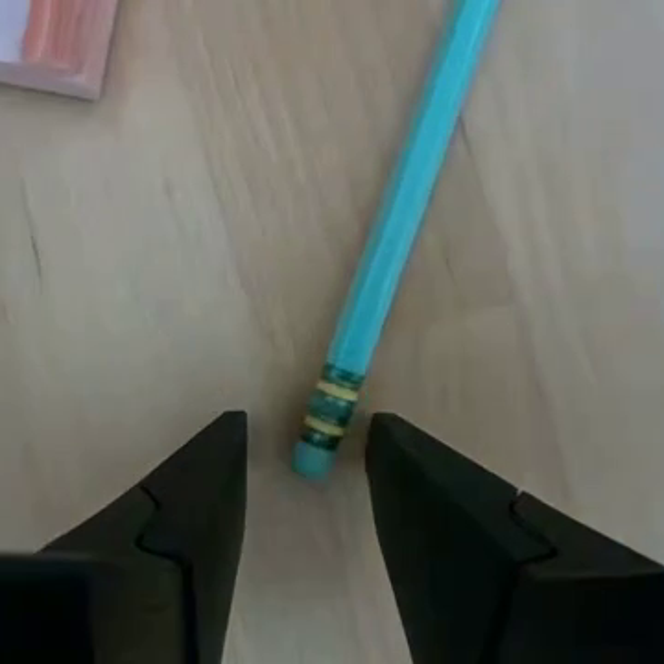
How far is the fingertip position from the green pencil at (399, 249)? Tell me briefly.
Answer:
The Euclidean distance from the gripper fingertips to the green pencil at (399, 249) is 38 millimetres.
